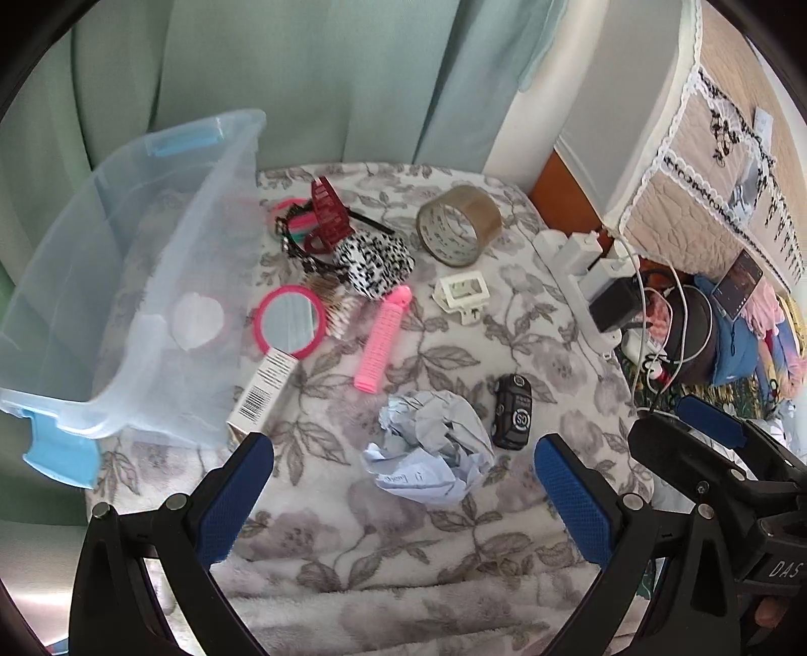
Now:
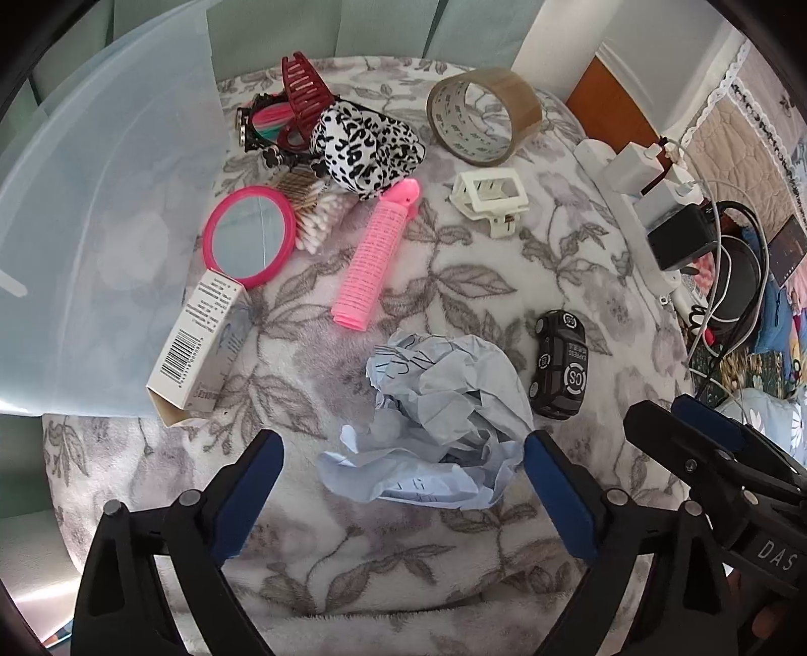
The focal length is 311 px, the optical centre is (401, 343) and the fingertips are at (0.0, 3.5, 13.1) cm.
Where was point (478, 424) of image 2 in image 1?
[452, 441]
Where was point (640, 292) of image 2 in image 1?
[584, 352]
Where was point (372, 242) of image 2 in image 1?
[379, 332]
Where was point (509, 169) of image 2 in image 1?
[476, 271]
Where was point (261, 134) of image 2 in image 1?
[294, 242]
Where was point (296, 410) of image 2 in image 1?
[328, 446]
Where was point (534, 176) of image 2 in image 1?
[497, 270]
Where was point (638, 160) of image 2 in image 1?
[578, 248]
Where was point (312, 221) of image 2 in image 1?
[338, 316]
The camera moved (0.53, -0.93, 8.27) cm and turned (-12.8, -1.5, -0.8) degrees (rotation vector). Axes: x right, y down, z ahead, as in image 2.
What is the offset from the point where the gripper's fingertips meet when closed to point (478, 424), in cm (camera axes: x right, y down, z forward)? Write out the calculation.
In image 1: (452, 441)
Lens distortion: too large to triangulate
Depth ≈ 12.0 cm
Right of the camera ≈ 3.1 cm
Down from the camera ≈ 3.3 cm
Offset = (right, down, depth) - fingertips = (3.1, 3.3, 12.0) - (0.0, 3.5, 13.1) = (3.1, -0.2, -1.1) cm
Between the fingers? maybe
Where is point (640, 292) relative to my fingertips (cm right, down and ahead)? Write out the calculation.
In image 1: (584, 352)
Lens distortion: too large to triangulate
Depth ≈ 19.5 cm
Right of the camera ≈ 19.5 cm
Down from the camera ≈ -4.1 cm
Offset = (right, down, depth) - fingertips = (19.5, -4.1, 19.5) - (0.0, 3.5, 13.1) = (19.5, -7.6, 6.4) cm
Between the fingers? no
